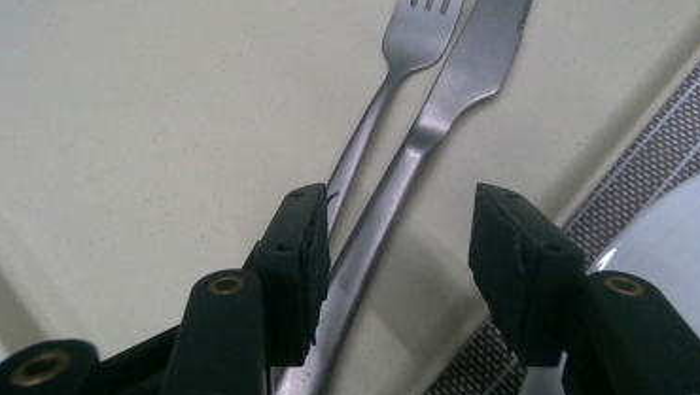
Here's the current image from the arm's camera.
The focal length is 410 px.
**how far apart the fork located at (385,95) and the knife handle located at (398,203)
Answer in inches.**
1.6 in

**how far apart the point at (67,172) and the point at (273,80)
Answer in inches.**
3.3 in

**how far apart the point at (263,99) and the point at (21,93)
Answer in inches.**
4.0 in

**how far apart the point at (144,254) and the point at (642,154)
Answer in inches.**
6.5 in

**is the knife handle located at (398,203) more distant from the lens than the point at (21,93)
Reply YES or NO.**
NO

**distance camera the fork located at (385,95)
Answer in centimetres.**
14.3 cm

